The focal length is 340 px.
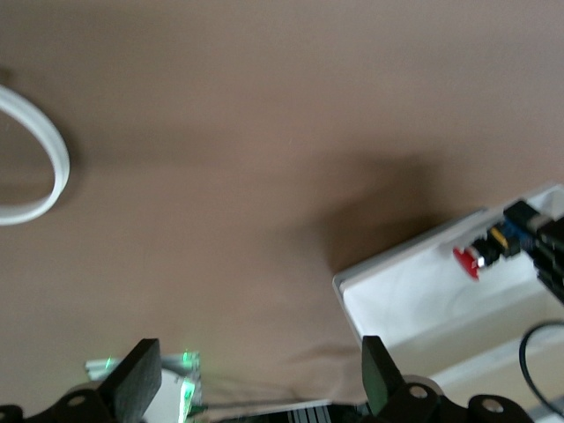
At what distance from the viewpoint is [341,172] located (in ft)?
1.53

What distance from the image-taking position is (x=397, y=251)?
562mm

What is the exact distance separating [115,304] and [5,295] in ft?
0.47

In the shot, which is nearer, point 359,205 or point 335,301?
point 359,205

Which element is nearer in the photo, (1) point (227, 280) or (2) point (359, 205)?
(2) point (359, 205)

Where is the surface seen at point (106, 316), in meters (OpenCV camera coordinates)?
(-0.285, 0.162, 0.541)

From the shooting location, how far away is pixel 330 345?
2.302 ft

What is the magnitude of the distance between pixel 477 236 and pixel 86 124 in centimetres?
44.0

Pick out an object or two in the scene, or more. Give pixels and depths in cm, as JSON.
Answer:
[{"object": "red cap", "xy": [465, 262], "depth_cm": 36.1}, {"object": "drawer", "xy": [414, 304], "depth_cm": 43.8}]

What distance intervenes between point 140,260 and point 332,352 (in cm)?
44.5

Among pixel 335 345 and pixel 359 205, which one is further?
pixel 335 345

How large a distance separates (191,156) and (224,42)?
0.13m

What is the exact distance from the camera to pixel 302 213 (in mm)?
495

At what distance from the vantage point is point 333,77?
1.281 ft

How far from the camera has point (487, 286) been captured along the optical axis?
436 millimetres

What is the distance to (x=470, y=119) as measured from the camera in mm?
455

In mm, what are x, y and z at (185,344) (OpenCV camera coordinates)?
(-179, 233, 615)

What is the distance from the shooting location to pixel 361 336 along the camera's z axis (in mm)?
448
